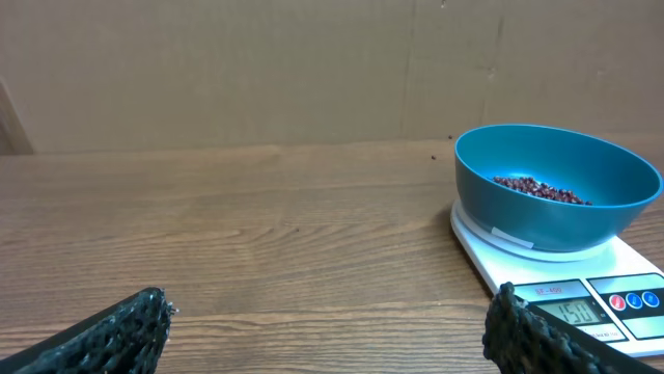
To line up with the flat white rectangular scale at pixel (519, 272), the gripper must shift right.
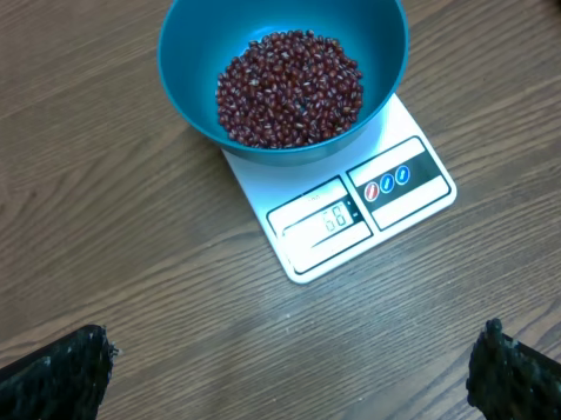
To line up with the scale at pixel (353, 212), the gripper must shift right.
